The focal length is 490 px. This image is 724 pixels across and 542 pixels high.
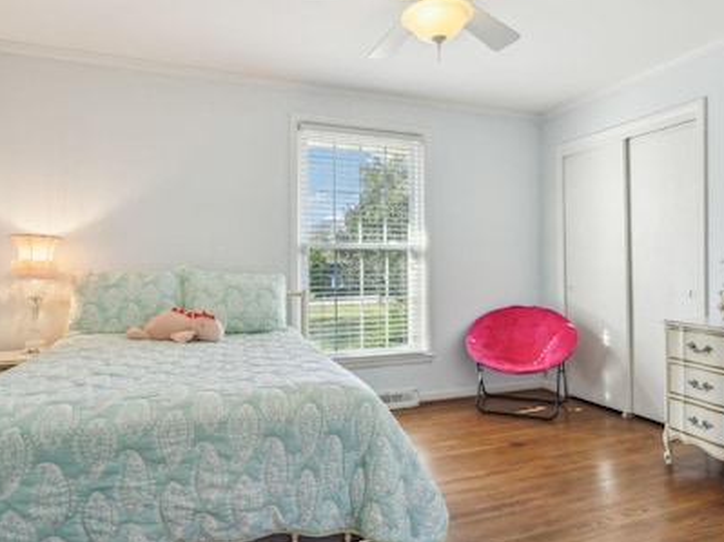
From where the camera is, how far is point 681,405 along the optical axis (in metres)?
2.66

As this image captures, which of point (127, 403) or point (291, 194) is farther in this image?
point (291, 194)

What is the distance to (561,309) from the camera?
4.22 metres

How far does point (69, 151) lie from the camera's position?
3.32m

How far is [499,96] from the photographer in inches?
158

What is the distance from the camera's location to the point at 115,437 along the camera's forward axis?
1.35 meters

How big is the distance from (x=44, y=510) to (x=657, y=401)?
141 inches

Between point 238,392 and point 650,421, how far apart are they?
3.19 meters

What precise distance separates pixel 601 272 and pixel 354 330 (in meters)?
2.03

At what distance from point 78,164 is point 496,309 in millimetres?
3354

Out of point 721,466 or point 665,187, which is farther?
point 665,187

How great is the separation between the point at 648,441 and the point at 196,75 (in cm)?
391

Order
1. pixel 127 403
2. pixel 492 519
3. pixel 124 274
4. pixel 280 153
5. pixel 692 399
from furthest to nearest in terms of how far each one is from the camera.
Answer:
pixel 280 153, pixel 124 274, pixel 692 399, pixel 492 519, pixel 127 403

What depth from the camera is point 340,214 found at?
3904mm

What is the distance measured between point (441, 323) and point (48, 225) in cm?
292

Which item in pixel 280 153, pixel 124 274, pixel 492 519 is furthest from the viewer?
pixel 280 153

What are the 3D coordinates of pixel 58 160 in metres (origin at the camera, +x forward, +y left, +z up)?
(3.30, 1.94, 0.71)

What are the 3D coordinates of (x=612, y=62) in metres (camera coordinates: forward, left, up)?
(3.28, -1.72, 1.42)

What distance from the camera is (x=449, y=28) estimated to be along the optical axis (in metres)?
2.08

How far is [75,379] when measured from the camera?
1.73m

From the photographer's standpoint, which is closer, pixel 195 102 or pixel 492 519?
pixel 492 519

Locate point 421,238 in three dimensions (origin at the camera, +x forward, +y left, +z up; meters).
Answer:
(4.11, -0.52, 0.27)

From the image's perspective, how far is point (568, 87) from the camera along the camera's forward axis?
12.4 feet
